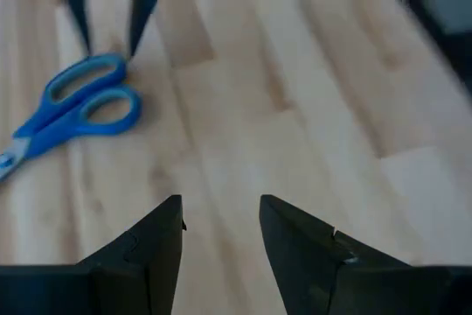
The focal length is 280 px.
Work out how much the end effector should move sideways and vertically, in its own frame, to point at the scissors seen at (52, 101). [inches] left: 5.0 inches, up: 0.9 inches
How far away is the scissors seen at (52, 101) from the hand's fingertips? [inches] ~7.0 inches
